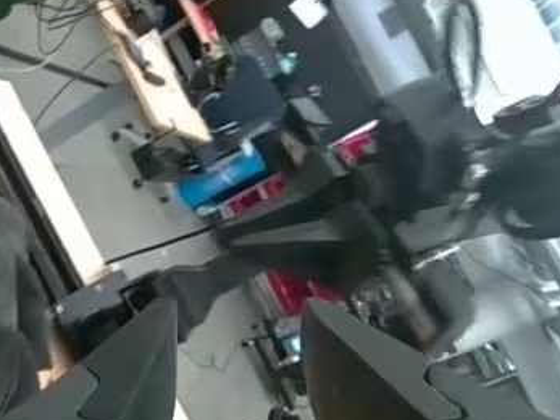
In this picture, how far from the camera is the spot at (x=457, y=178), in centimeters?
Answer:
Approximately 31.2 centimeters.
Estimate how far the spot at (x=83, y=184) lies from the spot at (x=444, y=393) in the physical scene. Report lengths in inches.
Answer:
Approximately 120.0 inches.
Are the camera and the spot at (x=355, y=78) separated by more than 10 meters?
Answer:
No.
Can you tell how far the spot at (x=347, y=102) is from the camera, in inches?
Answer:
Approximately 187.1 inches.
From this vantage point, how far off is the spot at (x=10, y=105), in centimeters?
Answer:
Approximately 73.6 centimeters.
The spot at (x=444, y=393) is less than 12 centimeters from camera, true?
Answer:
Yes.
